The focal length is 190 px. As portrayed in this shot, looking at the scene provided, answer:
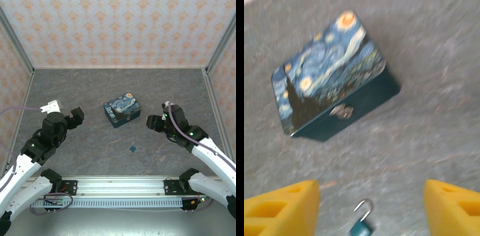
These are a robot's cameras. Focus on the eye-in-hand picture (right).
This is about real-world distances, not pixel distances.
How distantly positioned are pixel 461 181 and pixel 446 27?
0.224 meters

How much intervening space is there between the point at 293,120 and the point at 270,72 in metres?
0.248

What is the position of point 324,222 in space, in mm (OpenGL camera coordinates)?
(-56, -159, -294)

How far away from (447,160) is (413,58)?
0.161 metres

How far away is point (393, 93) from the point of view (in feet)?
0.942

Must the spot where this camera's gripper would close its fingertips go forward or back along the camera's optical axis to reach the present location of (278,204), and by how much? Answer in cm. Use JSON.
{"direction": "back", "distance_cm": 2.0}

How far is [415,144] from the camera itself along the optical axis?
0.262 m

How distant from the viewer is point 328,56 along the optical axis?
0.907ft

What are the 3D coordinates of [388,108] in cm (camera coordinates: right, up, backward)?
(4.1, 1.5, -29.4)

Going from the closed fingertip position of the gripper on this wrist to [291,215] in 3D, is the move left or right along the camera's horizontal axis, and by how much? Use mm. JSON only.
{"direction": "left", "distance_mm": 29}

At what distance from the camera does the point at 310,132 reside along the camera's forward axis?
0.285 meters

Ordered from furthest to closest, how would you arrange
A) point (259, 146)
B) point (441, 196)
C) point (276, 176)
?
point (259, 146)
point (276, 176)
point (441, 196)

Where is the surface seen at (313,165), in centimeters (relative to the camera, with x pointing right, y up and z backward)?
(-8.2, -8.0, -33.3)

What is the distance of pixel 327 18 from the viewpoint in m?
0.418

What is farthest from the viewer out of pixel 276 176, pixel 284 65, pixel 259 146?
pixel 259 146

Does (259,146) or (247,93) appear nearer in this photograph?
(259,146)

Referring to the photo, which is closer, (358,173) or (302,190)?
(302,190)

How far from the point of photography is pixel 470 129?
0.235 meters

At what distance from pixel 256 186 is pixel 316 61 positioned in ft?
0.898

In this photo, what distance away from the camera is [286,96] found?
296mm

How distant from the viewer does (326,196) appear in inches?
12.01

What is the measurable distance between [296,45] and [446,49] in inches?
12.89

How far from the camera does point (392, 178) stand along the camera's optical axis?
0.867ft

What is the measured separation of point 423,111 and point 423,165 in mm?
74

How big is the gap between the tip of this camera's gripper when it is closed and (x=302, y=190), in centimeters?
3.3

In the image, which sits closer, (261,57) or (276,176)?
(276,176)

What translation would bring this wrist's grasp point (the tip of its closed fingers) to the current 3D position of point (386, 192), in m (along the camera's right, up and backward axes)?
(0.029, -0.068, -0.170)
